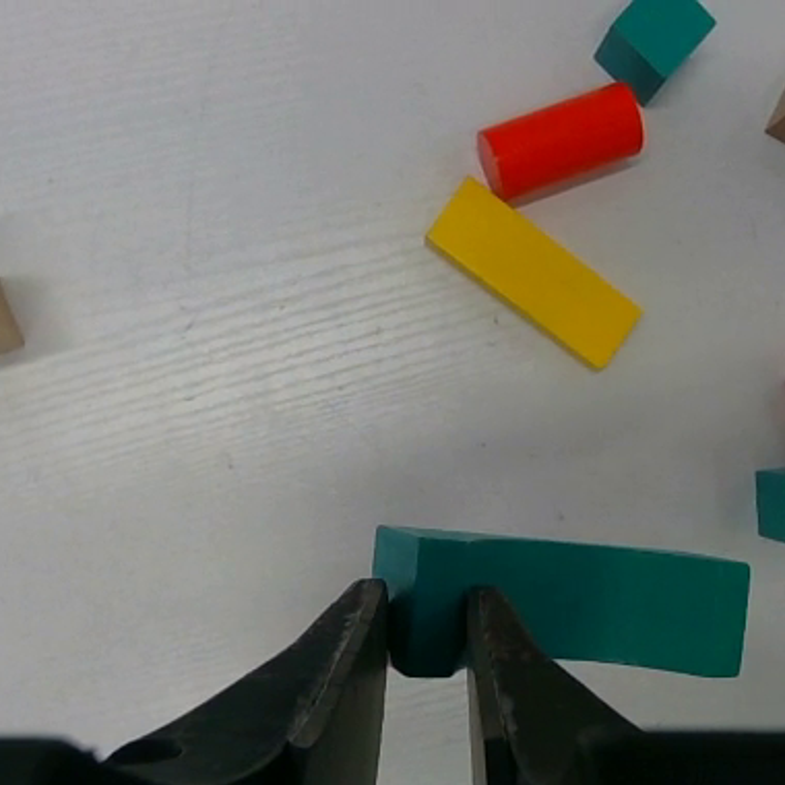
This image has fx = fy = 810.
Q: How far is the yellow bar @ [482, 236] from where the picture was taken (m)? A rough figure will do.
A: 0.27 metres from the camera.
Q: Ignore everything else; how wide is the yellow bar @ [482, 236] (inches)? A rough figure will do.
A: Probably around 1 inch.
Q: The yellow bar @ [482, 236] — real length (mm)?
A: Looks like 74 millimetres.
